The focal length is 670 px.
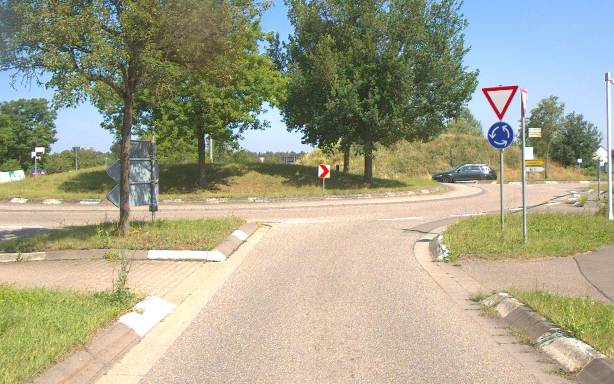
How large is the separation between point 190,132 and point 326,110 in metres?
7.51

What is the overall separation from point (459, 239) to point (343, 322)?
670 centimetres

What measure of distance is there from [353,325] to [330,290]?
2.01 meters

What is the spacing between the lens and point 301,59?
3256cm

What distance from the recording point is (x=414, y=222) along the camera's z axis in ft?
59.3

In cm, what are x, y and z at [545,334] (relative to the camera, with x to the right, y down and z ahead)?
(223, 127, 621)

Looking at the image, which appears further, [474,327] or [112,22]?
[112,22]

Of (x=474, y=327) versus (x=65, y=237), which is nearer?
(x=474, y=327)

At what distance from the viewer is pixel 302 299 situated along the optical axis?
8153 mm

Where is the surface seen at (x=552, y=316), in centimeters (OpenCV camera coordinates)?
(238, 115, 644)

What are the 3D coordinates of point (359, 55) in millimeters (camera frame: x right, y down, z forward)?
(2526, -6273, 31965)

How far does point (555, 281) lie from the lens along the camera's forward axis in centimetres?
952

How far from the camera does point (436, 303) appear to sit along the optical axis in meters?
7.97

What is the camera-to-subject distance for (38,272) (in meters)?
9.80

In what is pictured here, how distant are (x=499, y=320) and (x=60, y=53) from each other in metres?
7.10

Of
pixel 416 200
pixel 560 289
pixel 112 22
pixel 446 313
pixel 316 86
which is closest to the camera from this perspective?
pixel 446 313

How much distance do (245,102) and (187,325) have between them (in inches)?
814

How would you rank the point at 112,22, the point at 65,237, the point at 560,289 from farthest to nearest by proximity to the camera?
the point at 65,237 → the point at 112,22 → the point at 560,289

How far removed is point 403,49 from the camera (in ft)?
95.3

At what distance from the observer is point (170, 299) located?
807cm

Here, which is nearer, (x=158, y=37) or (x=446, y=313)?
(x=446, y=313)

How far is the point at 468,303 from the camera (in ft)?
26.0

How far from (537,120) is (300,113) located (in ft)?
76.7
